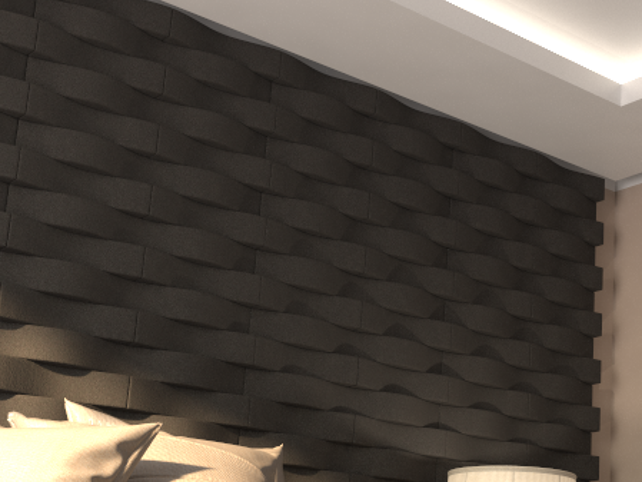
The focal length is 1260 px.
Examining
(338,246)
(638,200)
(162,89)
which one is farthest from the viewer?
(638,200)

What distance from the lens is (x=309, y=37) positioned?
14.3 ft

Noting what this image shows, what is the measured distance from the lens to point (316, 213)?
4.40m

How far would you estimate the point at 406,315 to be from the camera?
458 cm

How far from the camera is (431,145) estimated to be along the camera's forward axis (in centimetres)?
477

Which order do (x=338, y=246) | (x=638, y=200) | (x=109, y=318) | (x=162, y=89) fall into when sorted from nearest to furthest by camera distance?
(x=109, y=318) < (x=162, y=89) < (x=338, y=246) < (x=638, y=200)

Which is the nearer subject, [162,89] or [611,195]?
[162,89]

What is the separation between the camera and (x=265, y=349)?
4.18m

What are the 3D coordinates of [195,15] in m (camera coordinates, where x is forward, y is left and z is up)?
(4.41, 0.40, 0.74)

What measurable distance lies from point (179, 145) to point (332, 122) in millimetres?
596

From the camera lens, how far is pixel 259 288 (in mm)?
4216

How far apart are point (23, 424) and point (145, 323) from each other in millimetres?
983

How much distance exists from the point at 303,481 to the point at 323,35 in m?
1.48

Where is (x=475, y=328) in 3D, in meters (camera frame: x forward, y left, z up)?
(4.72, -0.57, -0.33)

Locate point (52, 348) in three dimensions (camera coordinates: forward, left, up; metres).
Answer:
(3.79, 0.74, -0.31)

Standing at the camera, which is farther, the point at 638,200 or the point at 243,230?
the point at 638,200

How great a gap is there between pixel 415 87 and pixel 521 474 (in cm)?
150

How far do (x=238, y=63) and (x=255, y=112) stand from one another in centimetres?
17

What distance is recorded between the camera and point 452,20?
4.19 meters

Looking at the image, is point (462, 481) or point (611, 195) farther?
point (611, 195)

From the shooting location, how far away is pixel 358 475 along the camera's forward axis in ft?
14.0

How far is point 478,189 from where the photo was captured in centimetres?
489

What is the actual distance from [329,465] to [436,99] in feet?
4.65
